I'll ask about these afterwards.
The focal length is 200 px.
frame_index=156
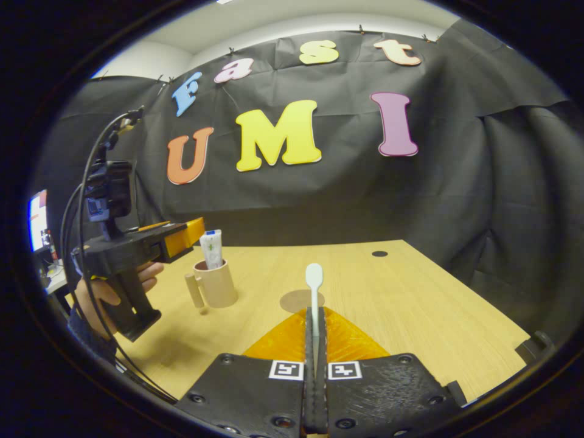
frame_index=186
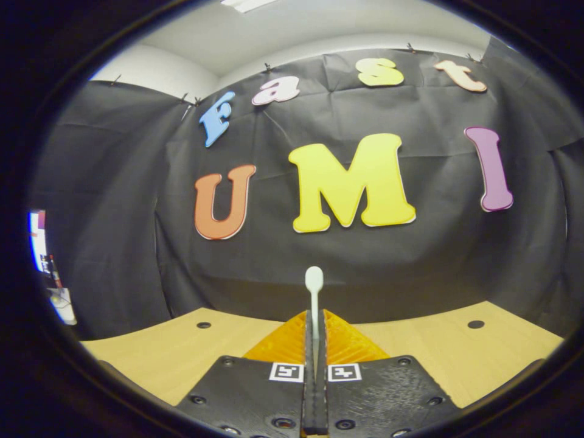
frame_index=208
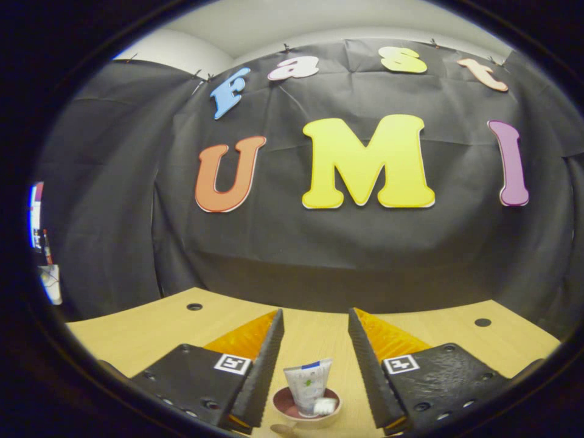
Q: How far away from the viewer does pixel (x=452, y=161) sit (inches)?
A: 14.7
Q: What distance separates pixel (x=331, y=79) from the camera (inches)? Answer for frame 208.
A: 21.6
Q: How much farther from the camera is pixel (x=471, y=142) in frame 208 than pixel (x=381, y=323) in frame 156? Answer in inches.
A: 3.6
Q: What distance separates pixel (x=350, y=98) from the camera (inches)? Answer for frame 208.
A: 20.3
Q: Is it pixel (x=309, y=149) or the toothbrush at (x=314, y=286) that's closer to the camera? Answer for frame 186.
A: toothbrush at (x=314, y=286)
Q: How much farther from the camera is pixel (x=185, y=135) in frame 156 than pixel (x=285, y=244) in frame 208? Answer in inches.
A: 11.4
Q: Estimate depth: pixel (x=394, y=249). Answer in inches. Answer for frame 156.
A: 23.2
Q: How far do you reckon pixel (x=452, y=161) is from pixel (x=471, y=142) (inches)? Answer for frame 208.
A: 4.5
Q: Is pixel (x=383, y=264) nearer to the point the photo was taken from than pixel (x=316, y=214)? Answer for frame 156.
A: Yes
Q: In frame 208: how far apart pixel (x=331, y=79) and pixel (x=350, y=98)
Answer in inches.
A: 6.1
